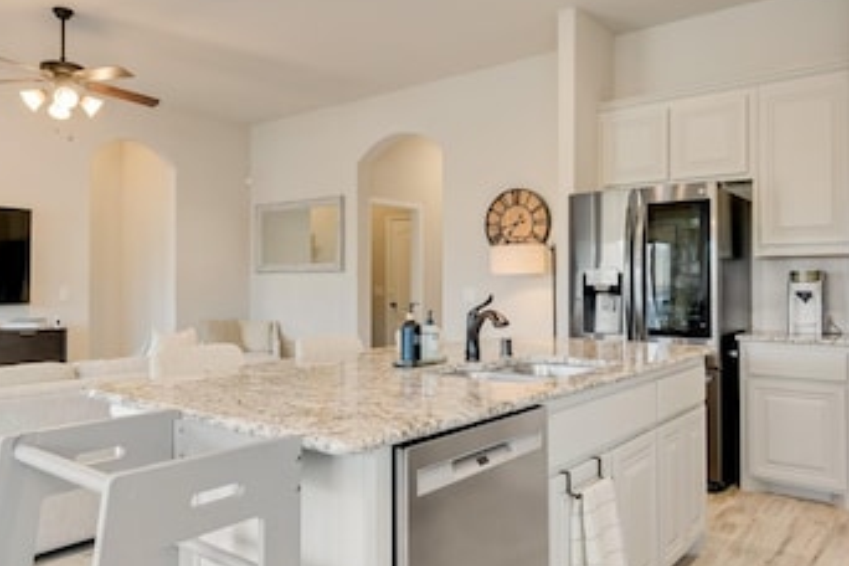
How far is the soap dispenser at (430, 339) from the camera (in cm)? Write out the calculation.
Edges: (431, 309), (430, 363)
Real size: about 20.2 cm
Size in pixels = sqrt((431 - 430)^2 + (363 - 309)^2) = 54 px
Focal length: about 680 px
Depth = focal length * real size / size in pixels = 680 * 20.2 / 54 = 254.4 cm
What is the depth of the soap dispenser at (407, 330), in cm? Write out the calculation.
Edges: (411, 302), (411, 367)
Real size: about 23.2 cm
Size in pixels = 367 - 302 = 65 px
Depth = focal length * real size / size in pixels = 680 * 23.2 / 65 = 242.7 cm
